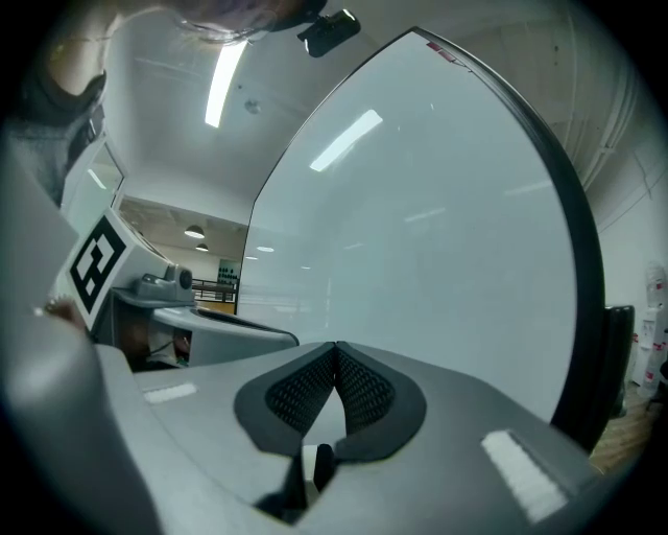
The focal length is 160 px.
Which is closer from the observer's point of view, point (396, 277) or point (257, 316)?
point (396, 277)

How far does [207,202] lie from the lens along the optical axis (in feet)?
7.17

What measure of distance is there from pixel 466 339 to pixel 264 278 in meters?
0.45

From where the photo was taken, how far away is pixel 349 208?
18.7 centimetres

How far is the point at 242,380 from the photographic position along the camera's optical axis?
0.06m

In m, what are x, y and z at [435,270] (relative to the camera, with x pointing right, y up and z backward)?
(0.072, -0.002, -0.101)

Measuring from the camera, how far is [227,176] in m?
2.24

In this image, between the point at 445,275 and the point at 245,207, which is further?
the point at 245,207

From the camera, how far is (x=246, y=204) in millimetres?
2637

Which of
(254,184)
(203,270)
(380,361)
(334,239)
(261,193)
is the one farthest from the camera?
(203,270)

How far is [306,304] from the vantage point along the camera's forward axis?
23.5cm

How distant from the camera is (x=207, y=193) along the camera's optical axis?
2.17 meters

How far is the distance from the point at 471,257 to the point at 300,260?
0.24 meters

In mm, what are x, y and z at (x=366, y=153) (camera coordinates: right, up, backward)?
(41, 143, -172)

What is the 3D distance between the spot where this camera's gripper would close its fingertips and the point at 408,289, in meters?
0.07

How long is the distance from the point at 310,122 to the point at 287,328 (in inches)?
21.87

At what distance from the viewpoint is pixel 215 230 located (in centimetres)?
377.9

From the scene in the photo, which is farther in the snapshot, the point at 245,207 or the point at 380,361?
the point at 245,207

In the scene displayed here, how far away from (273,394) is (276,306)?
0.30 metres

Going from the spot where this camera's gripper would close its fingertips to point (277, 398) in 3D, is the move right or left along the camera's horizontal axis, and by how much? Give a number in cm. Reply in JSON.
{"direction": "left", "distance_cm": 1.9}

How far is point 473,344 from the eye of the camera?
0.240 ft

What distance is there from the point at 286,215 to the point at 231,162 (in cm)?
281.9

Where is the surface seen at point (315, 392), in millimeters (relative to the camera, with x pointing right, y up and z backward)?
(-11, -77, -81)

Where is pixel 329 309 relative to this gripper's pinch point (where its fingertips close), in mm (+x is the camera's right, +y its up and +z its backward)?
(1, -1, -85)

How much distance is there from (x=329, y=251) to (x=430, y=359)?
0.16 metres

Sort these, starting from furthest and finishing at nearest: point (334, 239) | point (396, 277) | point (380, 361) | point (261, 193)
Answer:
point (261, 193)
point (334, 239)
point (396, 277)
point (380, 361)

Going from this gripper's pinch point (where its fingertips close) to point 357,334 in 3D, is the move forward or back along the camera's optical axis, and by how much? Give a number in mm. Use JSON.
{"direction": "forward", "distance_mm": 45}
